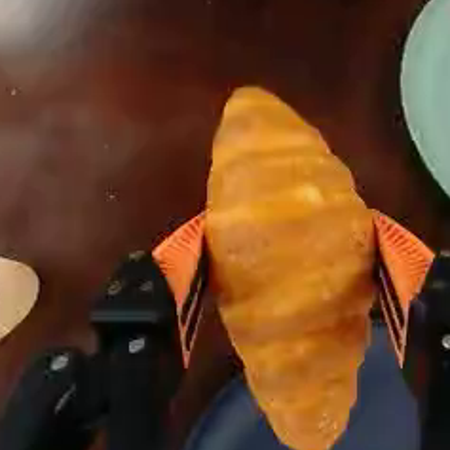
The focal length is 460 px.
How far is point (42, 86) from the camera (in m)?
0.355
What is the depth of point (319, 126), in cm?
35.4
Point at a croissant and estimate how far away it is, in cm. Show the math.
Location: (287, 221)
Edges: (289, 109), (289, 447)
Size in the image = 447 - 109 = 338 px
Real size ~ 12.5 cm
Distance = focal length * real size / size in the image = 460 * 12.5 / 338 = 17.0 cm
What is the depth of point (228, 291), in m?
0.160
